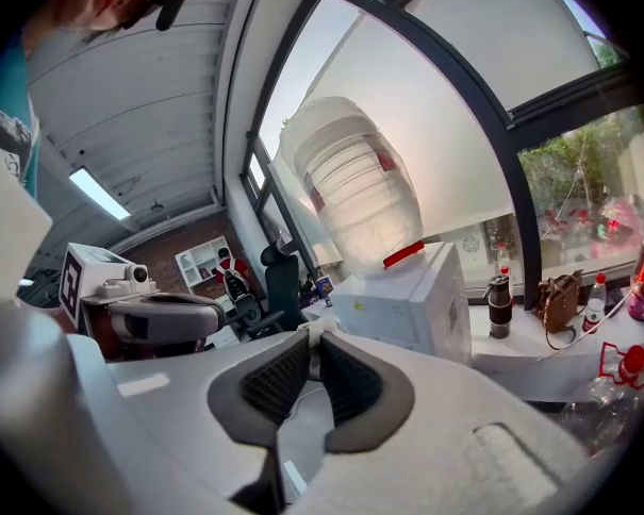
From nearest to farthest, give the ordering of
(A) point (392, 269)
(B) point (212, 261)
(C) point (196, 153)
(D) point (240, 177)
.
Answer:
(A) point (392, 269), (C) point (196, 153), (D) point (240, 177), (B) point (212, 261)

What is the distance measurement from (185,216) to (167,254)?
2.505 ft

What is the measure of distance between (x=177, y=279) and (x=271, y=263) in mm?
2307

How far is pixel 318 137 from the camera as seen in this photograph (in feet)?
1.008

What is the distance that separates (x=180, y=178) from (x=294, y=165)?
8.621ft

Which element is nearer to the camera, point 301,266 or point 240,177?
point 301,266

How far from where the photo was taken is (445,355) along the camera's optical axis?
0.914 ft

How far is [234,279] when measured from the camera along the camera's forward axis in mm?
2122

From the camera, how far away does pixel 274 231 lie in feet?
7.489

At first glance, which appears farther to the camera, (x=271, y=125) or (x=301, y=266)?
(x=301, y=266)

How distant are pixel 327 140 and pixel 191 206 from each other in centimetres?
332.2

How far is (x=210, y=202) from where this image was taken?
263.7 centimetres

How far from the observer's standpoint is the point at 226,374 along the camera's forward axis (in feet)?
0.151

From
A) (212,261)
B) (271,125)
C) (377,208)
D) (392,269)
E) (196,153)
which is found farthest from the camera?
(212,261)

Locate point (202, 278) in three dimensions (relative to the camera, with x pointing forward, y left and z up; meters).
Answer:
(2.418, 2.086, -0.378)

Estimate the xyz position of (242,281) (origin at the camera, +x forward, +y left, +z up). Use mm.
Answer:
(2186, 1162, -356)

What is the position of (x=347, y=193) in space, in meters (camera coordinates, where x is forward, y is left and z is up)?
(0.320, -0.054, 0.134)

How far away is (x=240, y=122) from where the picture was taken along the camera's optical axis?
1306 mm

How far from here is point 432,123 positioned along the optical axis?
0.477m

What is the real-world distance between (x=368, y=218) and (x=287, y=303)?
101.0 cm

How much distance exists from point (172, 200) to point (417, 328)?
3455 millimetres

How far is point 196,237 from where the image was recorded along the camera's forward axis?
8.129 feet

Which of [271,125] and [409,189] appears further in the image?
[271,125]
